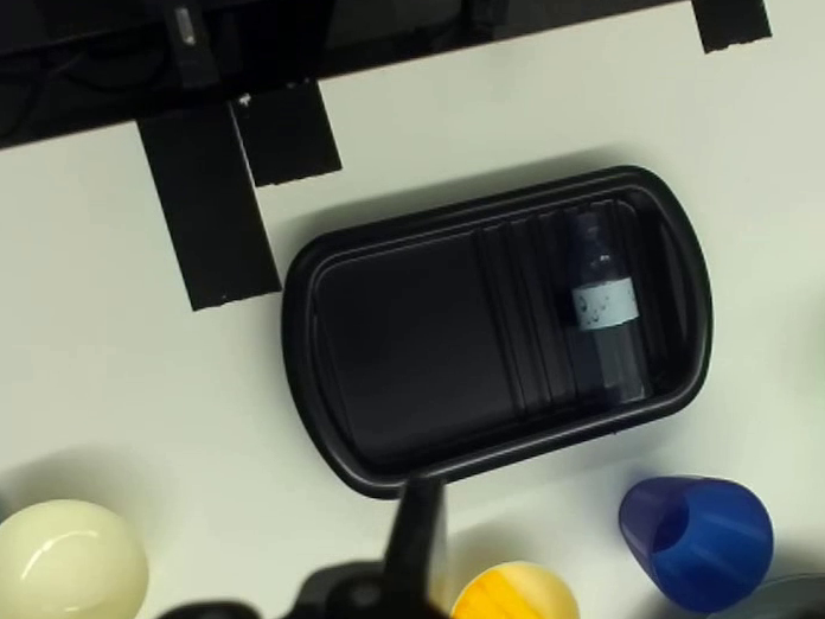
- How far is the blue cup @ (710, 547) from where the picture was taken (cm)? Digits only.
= 48.7
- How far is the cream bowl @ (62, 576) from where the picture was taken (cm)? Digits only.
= 46.8
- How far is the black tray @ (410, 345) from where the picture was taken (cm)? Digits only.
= 51.5
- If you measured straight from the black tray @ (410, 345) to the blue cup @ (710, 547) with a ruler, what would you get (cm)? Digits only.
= 20.8
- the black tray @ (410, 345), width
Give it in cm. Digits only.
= 15.3
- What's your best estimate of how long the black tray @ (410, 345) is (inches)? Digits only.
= 10.1
